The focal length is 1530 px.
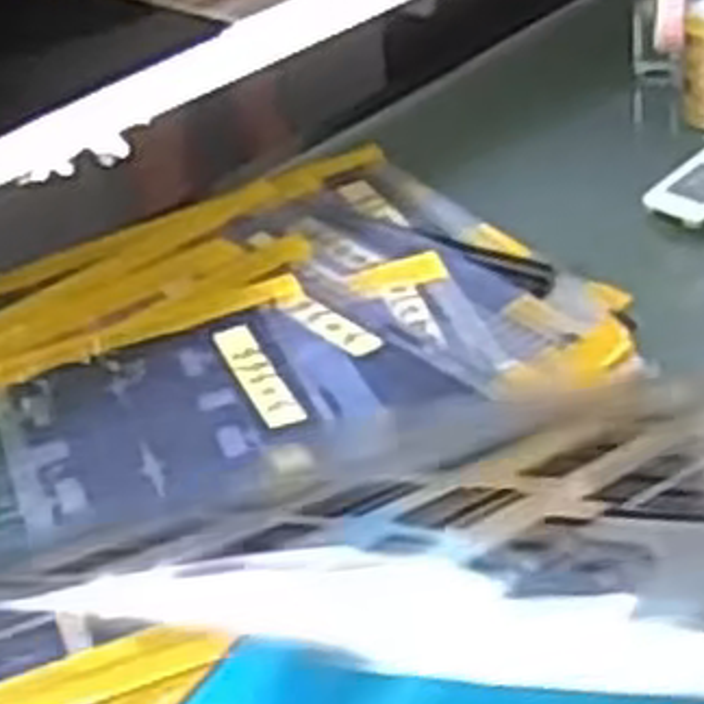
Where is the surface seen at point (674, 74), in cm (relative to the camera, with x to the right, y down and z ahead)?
(25.2, -21.7, 116.7)

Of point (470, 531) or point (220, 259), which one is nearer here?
point (470, 531)

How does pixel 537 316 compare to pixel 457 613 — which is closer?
pixel 457 613

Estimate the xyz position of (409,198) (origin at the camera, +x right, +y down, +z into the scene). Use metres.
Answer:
(0.040, -0.107, 1.066)

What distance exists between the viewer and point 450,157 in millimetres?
1258

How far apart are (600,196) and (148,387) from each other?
1.542ft

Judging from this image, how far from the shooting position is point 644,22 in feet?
3.692

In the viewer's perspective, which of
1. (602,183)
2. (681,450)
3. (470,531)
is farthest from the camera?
(602,183)

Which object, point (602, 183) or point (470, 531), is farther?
point (602, 183)

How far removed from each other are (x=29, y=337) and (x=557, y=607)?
26.79 inches

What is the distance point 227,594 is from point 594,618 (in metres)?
0.096

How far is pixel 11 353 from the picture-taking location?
953 mm

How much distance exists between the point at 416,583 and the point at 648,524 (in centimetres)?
6.1

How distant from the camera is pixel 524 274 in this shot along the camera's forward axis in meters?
0.971

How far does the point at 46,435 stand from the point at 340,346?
0.177 metres

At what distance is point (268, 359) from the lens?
922 millimetres

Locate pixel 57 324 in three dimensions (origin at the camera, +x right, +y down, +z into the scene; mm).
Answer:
(-181, -18, 969)

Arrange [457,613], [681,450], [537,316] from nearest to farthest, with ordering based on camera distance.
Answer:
[457,613]
[681,450]
[537,316]

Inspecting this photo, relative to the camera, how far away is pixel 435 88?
4.097 feet

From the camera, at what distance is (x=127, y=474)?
85.9 cm

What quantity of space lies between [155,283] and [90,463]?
0.172 metres

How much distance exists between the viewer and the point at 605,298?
94.3 cm

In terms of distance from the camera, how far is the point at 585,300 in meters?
0.941
